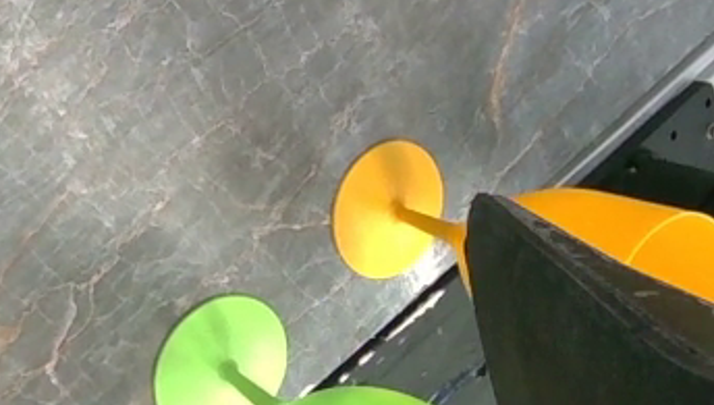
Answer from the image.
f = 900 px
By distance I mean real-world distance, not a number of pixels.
The segment joining the point at (712, 308) and the point at (378, 111) has a length of 37 centimeters.
The distance between the lens and the point at (13, 15) is 34 centimeters.
Measured from the camera, the point at (258, 329) sits behind the point at (712, 308) by 35 centimeters.
The camera sees the point at (418, 13) at a depth of 47 centimeters.
